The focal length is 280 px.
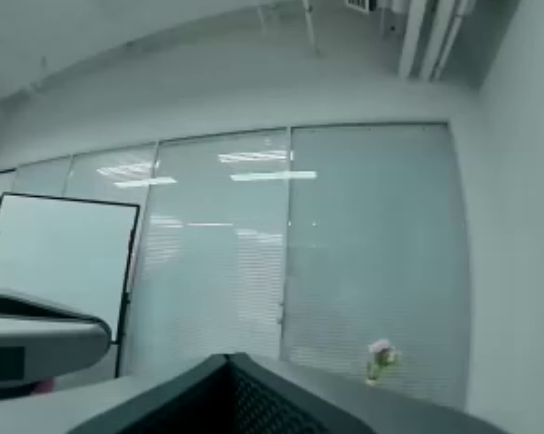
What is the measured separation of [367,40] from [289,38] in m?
0.732

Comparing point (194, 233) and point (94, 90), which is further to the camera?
point (94, 90)

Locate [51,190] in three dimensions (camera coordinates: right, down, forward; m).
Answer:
(-2.513, -0.316, 2.638)

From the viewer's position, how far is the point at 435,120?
1898mm

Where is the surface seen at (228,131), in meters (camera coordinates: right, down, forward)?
(-0.355, -0.718, 2.269)

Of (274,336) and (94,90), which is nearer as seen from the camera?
(274,336)

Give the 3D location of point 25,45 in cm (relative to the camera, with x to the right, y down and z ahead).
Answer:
(-314.4, -231.3, 251.4)

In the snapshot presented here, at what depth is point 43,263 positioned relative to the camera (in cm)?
163.2

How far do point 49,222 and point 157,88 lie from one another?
178.5 cm

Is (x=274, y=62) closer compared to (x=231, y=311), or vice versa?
(x=231, y=311)

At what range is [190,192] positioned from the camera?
7.096 feet

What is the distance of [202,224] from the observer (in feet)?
6.712

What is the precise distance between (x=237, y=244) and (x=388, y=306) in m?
1.045

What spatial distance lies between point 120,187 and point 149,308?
1194 millimetres

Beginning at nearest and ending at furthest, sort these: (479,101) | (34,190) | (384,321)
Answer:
1. (384,321)
2. (479,101)
3. (34,190)

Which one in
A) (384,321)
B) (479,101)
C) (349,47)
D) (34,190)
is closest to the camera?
(384,321)

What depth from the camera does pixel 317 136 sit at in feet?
6.829

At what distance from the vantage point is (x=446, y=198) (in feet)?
5.641

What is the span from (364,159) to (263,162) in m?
0.728

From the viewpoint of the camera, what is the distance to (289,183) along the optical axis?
2002 mm

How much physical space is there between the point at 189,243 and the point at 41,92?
4011mm

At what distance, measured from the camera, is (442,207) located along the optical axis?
1.709 metres

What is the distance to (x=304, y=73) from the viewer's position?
2302mm
